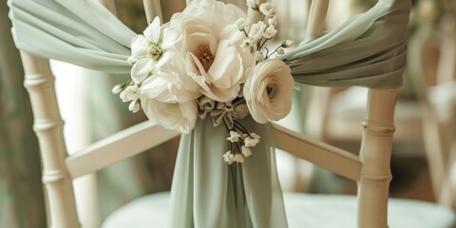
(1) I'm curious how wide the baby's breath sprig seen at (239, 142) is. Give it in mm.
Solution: About 31 mm
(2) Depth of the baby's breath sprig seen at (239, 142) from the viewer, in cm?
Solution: About 96.1 cm
